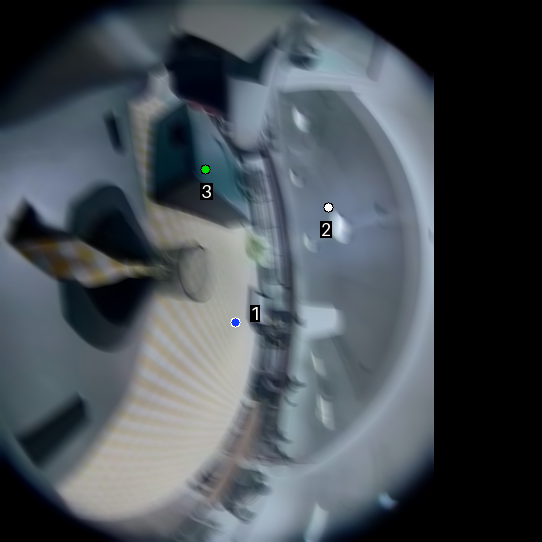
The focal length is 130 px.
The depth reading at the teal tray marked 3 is 4.2 inches.
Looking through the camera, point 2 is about 122.3 inches away.
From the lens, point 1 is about 13.1 inches away.
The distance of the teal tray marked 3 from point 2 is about 198.1 inches.
